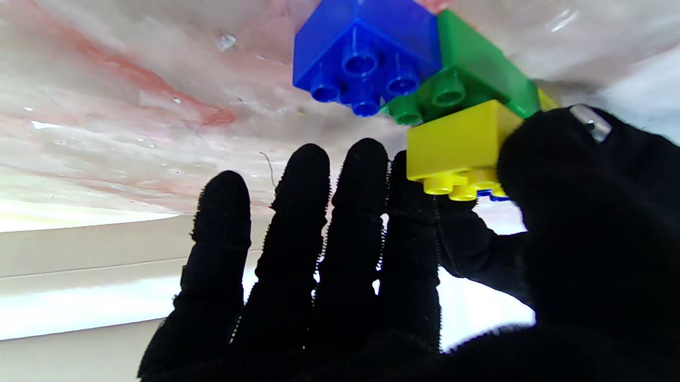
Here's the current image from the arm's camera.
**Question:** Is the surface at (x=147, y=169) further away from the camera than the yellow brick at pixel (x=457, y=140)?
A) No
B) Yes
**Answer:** B

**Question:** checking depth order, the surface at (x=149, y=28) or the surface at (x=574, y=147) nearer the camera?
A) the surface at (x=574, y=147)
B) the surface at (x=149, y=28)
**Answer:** A

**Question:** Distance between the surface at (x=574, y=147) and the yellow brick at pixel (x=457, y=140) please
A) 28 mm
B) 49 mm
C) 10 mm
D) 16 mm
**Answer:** A

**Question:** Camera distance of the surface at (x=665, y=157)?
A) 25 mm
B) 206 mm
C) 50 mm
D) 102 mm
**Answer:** D

